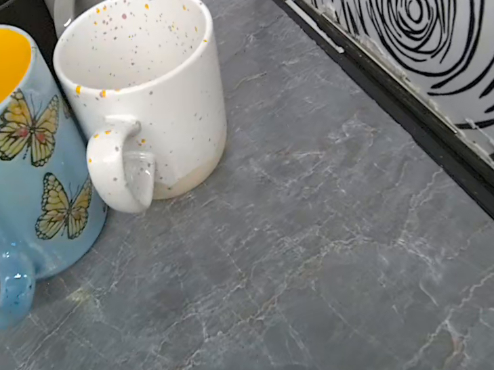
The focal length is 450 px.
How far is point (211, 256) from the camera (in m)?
0.26
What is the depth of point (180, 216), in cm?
28.4
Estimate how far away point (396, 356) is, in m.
0.21
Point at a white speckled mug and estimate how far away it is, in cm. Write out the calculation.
Position in the image: (141, 88)
Edge pixels: (78, 120), (219, 73)
Span in the image = √((219 − 78)² + (120 − 73)²) = 149 px
Physical span ≈ 7.9 cm
Distance from the camera = focal length × physical span / span in the image = 450 × 7.9 / 149 = 23.9 cm
